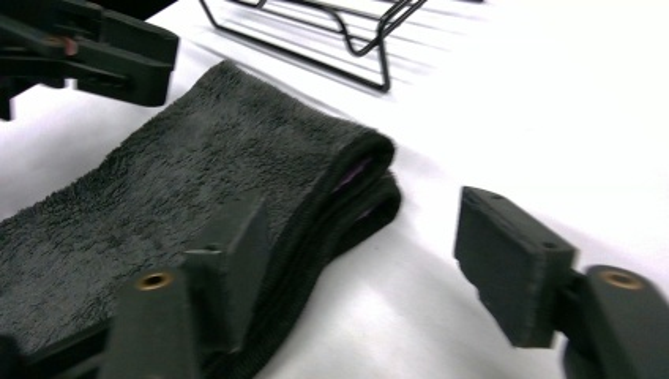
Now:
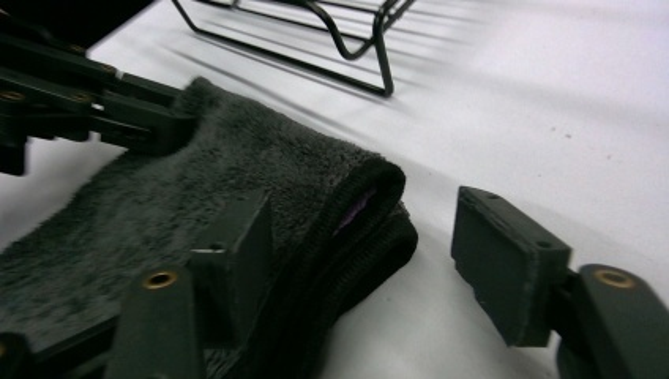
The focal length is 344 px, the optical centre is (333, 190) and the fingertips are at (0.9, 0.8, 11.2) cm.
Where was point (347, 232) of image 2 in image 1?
[347, 188]
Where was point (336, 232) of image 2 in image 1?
[337, 189]
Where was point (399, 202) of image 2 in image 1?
[389, 169]
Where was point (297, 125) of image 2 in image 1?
[308, 109]
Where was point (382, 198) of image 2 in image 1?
[376, 164]
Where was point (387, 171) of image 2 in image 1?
[381, 141]
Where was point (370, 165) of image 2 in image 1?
[368, 135]
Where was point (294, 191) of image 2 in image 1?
[304, 159]
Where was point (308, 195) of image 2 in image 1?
[316, 160]
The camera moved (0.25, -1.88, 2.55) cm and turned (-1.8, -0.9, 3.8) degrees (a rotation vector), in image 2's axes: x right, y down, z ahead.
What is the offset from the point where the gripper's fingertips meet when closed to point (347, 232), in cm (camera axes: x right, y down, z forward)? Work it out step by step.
Same point in image 1: (347, 188)
Lens distortion: small
Corrected for the turn = (347, 188) rotated by (1.8, 0.9, -3.8) degrees = (352, 176)
Parallax in y = 176 - 232 = -56 px
Pixels from centre = 176 - 190 = -14 px
Depth = (focal length * move down - pixels from centre * move ahead) / parallax = (344 * (-1.88) - (-14) * 2.55) / (-56) = (-646.72 - (-35.7)) / (-56) = -611.02 / (-56) = 10.9 cm
Right of the camera = (x - centre x) * depth / focal length = (347 - 333) * 10.9 / 344 = 0.4 cm
Down from the camera = (y - centre y) * depth / focal length = (232 - 190) * 10.9 / 344 = 1.3 cm
Offset = (right, down, depth) - fingertips = (0.4, 1.3, 10.9) - (0.9, 0.8, 11.2) = (-0.5, 0.5, -0.3) cm
Is that point where the fingertips would close? yes
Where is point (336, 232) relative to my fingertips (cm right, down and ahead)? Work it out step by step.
Same point in image 1: (337, 189)
Lens distortion: small
Corrected for the turn = (337, 189) rotated by (1.8, 0.9, -3.8) degrees = (342, 178)
Parallax in y = 178 - 232 = -54 px
Pixels from centre = 178 - 190 = -12 px
Depth = (focal length * move down - pixels from centre * move ahead) / parallax = (344 * (-1.88) - (-12) * 2.55) / (-54) = (-646.72 - (-30.6)) / (-54) = -616.12 / (-54) = 11.4 cm
Right of the camera = (x - centre x) * depth / focal length = (336 - 333) * 11.4 / 344 = 0.1 cm
Down from the camera = (y - centre y) * depth / focal length = (232 - 190) * 11.4 / 344 = 1.4 cm
Offset = (right, down, depth) - fingertips = (0.1, 1.4, 11.4) - (0.9, 0.8, 11.2) = (-0.8, 0.6, 0.2) cm
Is that point where the fingertips would close? yes
